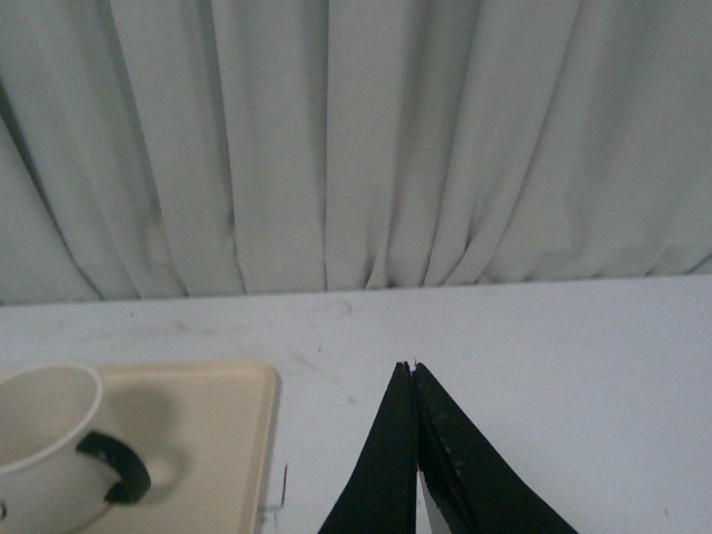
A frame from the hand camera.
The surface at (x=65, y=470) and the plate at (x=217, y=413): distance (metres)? 0.145 metres
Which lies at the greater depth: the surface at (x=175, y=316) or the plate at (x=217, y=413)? the surface at (x=175, y=316)
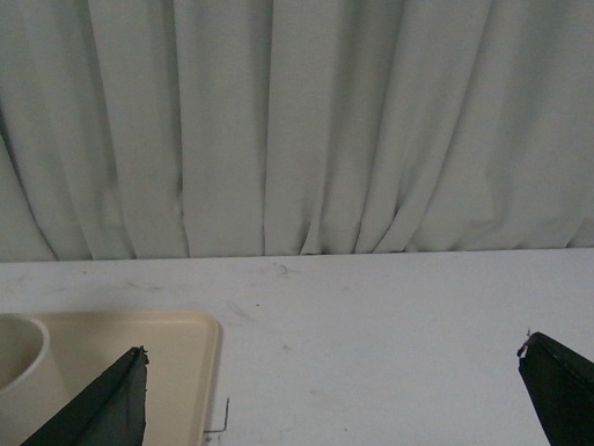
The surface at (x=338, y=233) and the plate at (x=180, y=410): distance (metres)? 0.310 metres
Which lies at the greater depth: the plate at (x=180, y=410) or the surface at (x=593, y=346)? the surface at (x=593, y=346)
